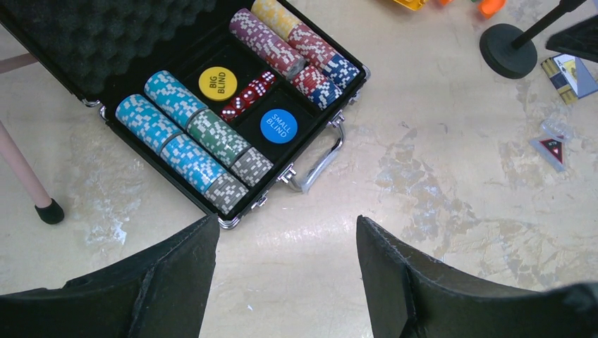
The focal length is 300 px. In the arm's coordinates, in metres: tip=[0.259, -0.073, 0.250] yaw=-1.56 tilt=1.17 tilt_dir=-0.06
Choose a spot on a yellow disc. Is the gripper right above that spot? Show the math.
Yellow disc: pixel (216, 79)
Going straight down, the gripper lands at: (259, 252)
Gap right in the image: about -0.070 m
Gap up in the image: about 0.224 m
Image right, in the arm's axes = (cos(yaw), sin(yaw)) = (cos(-1.56), sin(-1.56)) = (0.011, -1.000)
Image up, in the arm's axes = (-sin(yaw), cos(yaw)) = (1.000, 0.011)
Move = gap right * image right + gap up * image up = -0.070 * (0.011, -1.000) + 0.224 * (1.000, 0.011) = (0.223, 0.072) m
New position = tip + move = (0.259, -0.073) + (0.223, 0.072) = (0.482, -0.001) m
Distance to move = sqrt(0.223^2 + 0.072^2) = 0.234 m
Lined up (within 0.02 m)? 0.234 >= 0.02, so no
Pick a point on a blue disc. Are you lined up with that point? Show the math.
Blue disc: pixel (279, 122)
Going straight down, the gripper lands at: (259, 252)
Gap right in the image: about 0.017 m
Gap up in the image: about 0.168 m
Image right, in the arm's axes = (cos(yaw), sin(yaw)) = (cos(-1.56), sin(-1.56)) = (0.011, -1.000)
Image up, in the arm's axes = (-sin(yaw), cos(yaw)) = (1.000, 0.011)
Move = gap right * image right + gap up * image up = 0.017 * (0.011, -1.000) + 0.168 * (1.000, 0.011) = (0.168, -0.015) m
New position = tip + move = (0.259, -0.073) + (0.168, -0.015) = (0.427, -0.088) m
Distance to move = sqrt(0.168^2 + (-0.015)^2) = 0.169 m
Lined up (within 0.02 m)? 0.169 >= 0.02, so no
